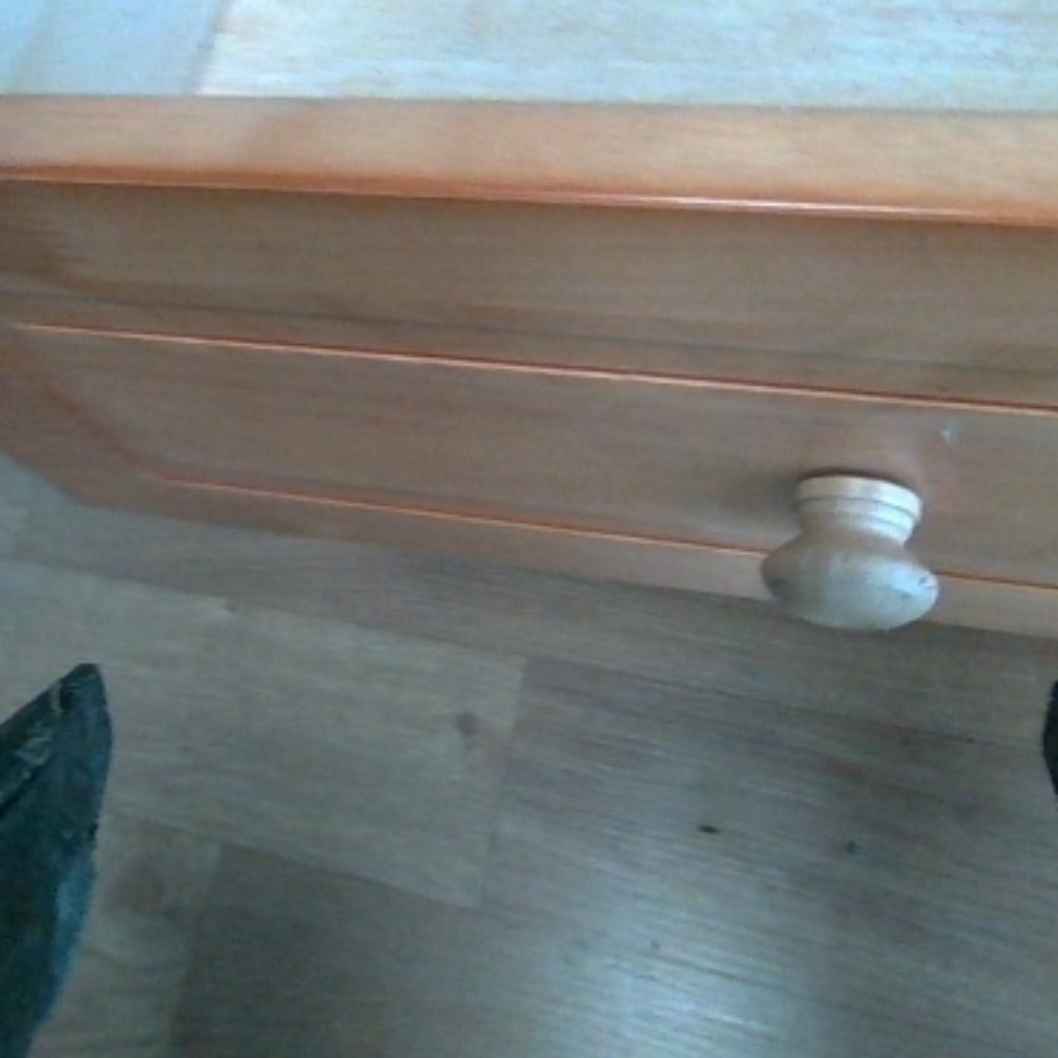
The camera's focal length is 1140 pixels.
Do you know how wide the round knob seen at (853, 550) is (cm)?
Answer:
2.0 cm
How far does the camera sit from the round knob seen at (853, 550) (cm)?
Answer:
16.3 cm
